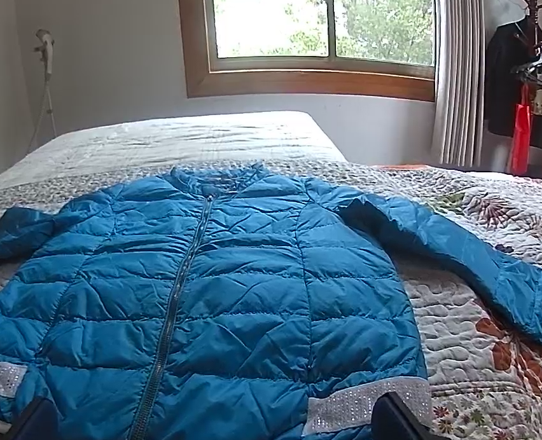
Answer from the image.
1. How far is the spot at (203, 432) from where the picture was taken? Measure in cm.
I'd say 22.2 centimetres.
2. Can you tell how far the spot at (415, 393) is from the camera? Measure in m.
About 0.249 metres.
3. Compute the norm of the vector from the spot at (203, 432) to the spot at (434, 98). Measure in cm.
~237.3 centimetres
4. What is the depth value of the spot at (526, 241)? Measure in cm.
The depth is 54.6 centimetres.
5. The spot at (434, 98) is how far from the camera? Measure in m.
About 2.156 metres from the camera.
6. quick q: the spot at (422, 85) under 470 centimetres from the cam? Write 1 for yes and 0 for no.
1
